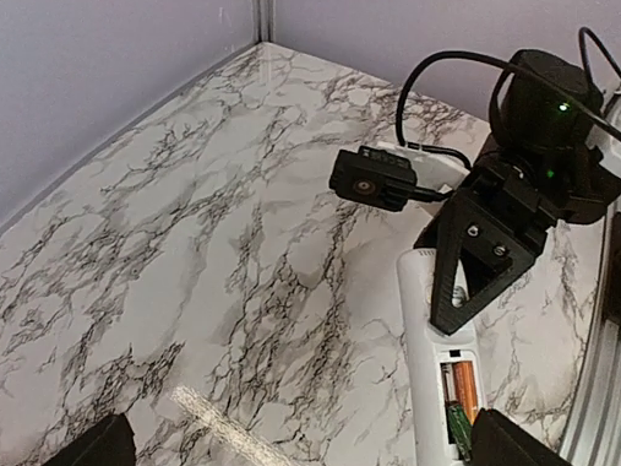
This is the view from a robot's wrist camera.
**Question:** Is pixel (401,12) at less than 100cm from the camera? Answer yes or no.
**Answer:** Yes.

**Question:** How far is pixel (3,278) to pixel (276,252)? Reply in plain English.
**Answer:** Pixel (3,278) and pixel (276,252) are 35.6cm apart.

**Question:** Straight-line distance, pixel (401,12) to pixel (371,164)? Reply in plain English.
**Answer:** In the real scene, pixel (401,12) and pixel (371,164) are separated by 52.1cm, point to point.

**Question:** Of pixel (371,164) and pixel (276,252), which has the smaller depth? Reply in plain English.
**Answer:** Depth-wise, of pixel (371,164) and pixel (276,252), the nearer is pixel (371,164).

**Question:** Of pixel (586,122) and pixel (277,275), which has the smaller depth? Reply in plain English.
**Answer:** Of pixel (586,122) and pixel (277,275), the shallower in depth is pixel (586,122).

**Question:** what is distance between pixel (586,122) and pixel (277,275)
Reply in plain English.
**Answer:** Taking depth into account, pixel (586,122) and pixel (277,275) are 33.2cm apart.

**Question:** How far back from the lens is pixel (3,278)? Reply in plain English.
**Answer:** In this image, the depth of pixel (3,278) is roughly 42.3cm.

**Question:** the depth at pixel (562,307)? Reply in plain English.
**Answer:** The distance between the lens and pixel (562,307) is 42.4cm.

